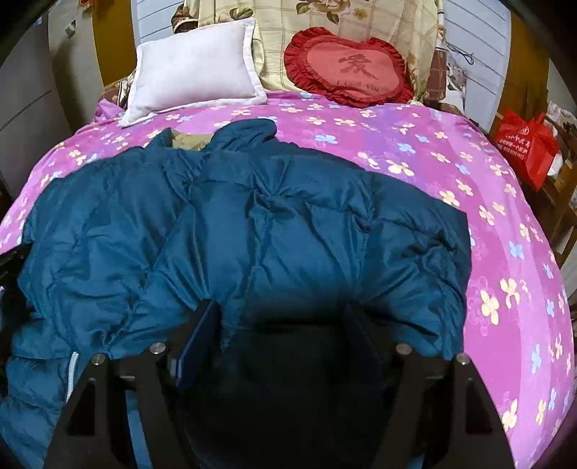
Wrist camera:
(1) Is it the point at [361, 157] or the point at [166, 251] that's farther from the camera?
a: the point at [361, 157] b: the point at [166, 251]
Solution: a: the point at [361, 157]
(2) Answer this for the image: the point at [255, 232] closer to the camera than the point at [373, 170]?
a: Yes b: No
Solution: a: Yes
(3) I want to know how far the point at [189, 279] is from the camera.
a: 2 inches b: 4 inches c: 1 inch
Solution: b: 4 inches
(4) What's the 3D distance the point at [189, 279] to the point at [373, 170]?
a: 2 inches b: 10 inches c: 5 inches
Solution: b: 10 inches
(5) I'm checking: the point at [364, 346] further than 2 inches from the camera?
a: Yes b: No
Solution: a: Yes
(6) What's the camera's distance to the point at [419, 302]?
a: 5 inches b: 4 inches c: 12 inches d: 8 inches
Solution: b: 4 inches
